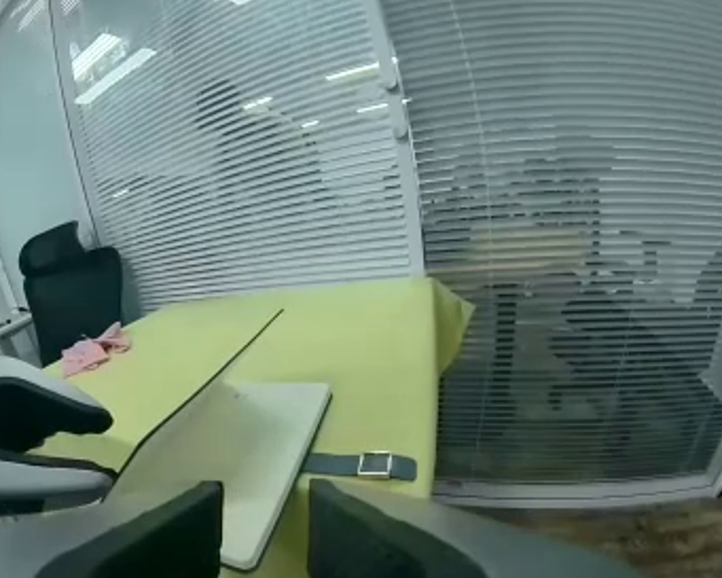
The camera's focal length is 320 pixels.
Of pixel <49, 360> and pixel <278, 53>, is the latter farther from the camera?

No.

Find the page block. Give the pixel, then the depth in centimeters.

<263, 452>, 23.3 centimeters

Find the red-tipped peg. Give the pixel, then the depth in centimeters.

Not in this picture.

